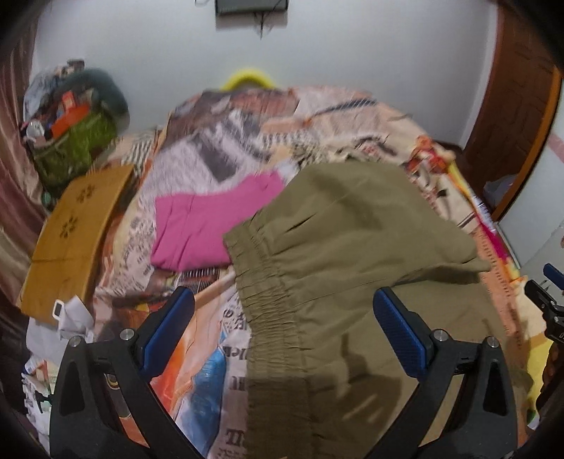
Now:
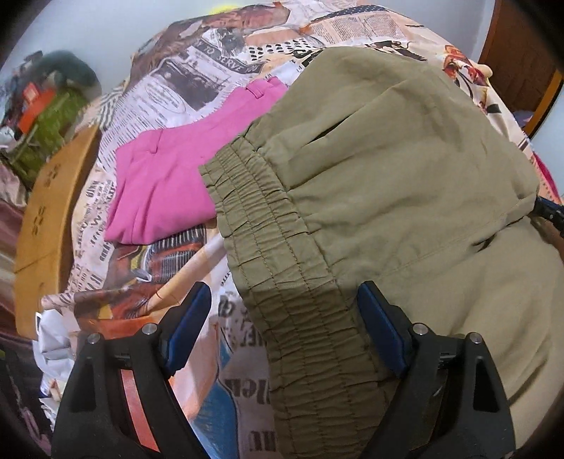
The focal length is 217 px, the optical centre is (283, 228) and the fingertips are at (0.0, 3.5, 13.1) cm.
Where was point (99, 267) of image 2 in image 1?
[142, 279]
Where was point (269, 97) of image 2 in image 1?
[270, 191]
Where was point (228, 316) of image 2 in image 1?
[229, 317]
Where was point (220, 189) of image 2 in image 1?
[235, 250]
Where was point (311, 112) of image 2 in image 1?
[291, 211]
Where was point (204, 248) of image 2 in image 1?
[220, 280]
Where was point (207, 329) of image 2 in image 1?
[214, 324]
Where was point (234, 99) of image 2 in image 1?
[246, 185]
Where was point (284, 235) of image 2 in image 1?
[266, 276]
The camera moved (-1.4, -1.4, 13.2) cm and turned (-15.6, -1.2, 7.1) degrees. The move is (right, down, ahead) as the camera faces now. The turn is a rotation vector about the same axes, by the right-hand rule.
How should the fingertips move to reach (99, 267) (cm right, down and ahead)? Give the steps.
Same point in image 1: (142, 279)
Lens distortion: too large to triangulate
Depth by eye ≈ 16.0 cm
Right of the camera ≈ -18.9 cm
Down from the camera ≈ 4.1 cm
Offset = (right, down, depth) − fingertips = (-18.9, 4.1, 16.0) − (0.0, 3.5, 13.1) = (-18.9, 0.6, 2.9) cm
Is that point where the fingertips would close? no
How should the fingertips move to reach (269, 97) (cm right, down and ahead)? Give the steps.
Same point in image 1: (270, 191)
Lens distortion: too large to triangulate
Depth by eye ≈ 21.3 cm
Right of the camera ≈ -1.6 cm
Down from the camera ≈ -14.7 cm
Offset = (right, down, depth) − fingertips = (-1.6, -14.7, 21.3) − (0.0, 3.5, 13.1) = (-1.6, -18.2, 8.2) cm
Is that point where the fingertips would close? no
